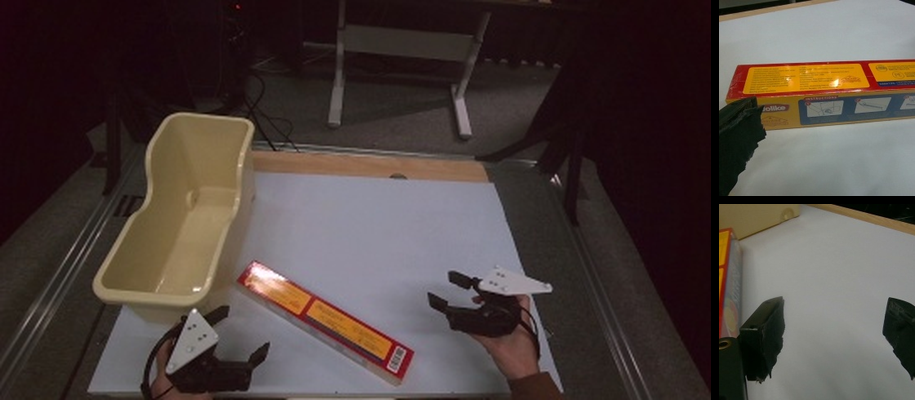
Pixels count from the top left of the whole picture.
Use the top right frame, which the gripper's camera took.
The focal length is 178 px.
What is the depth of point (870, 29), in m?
0.411
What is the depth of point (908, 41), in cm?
37.3
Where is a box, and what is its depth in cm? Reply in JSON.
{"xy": [868, 87], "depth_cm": 17.9}
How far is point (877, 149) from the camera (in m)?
0.190
